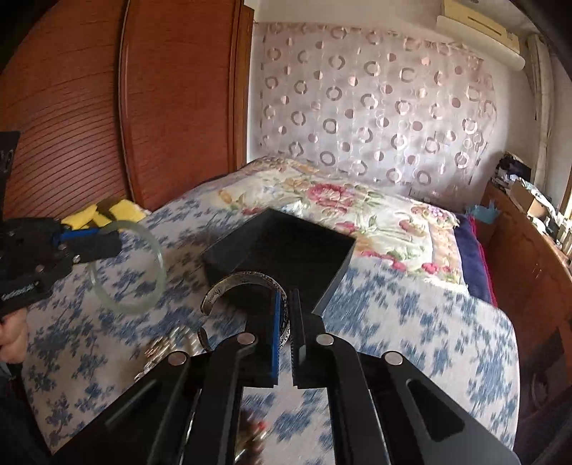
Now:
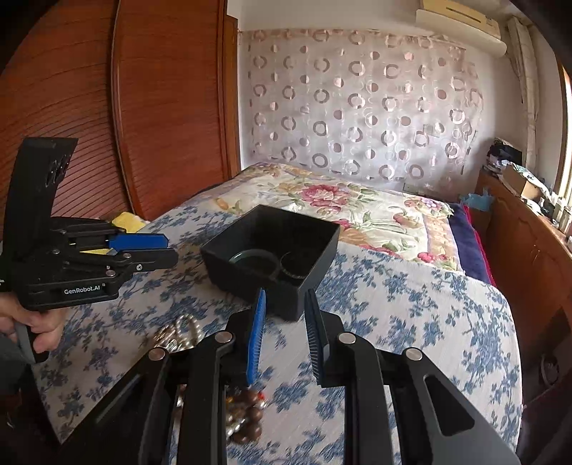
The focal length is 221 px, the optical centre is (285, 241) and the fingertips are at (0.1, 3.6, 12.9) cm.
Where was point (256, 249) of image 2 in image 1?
[260, 257]
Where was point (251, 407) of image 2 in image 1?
[251, 440]
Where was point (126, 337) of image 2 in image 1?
[115, 346]
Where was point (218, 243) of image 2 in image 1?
[221, 248]
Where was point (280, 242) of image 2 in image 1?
[287, 251]
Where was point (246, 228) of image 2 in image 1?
[251, 233]
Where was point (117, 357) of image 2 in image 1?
[106, 368]
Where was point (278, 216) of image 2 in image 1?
[287, 223]
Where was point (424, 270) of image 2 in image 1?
[436, 291]
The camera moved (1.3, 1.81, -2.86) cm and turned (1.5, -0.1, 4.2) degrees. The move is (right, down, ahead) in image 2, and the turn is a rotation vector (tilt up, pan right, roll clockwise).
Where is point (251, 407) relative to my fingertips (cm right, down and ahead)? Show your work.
Same point in image 1: (251, 440)
Lens distortion: too large to triangulate
Depth ≈ 13.2 cm
Right of the camera ≈ -2.6 cm
Down from the camera ≈ 12.8 cm
From the fingertips = (right, down, depth) - fingertips = (-2.6, 12.8, 13.2) - (0.1, 3.6, 12.9) = (-2.7, 9.2, 0.3) cm
Is that point where the fingertips would close? no
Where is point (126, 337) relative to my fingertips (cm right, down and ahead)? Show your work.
Same point in image 1: (115, 346)
Lens distortion: too large to triangulate
Depth ≈ 19.1 cm
Right of the camera ≈ -18.7 cm
Down from the camera ≈ 11.3 cm
From the fingertips = (right, down, depth) - fingertips = (-18.7, 11.3, 19.1) - (0.1, 3.6, 12.9) = (-18.8, 7.7, 6.2) cm
Is that point where the fingertips would close? no
